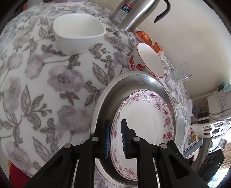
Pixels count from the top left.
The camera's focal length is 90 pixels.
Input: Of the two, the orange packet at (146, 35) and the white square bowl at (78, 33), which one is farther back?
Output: orange packet
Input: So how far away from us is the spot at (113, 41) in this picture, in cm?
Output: 23.3
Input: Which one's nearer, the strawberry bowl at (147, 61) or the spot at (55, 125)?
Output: spot at (55, 125)
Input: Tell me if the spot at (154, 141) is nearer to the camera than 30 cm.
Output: yes
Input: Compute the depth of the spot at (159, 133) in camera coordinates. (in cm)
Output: 19.4
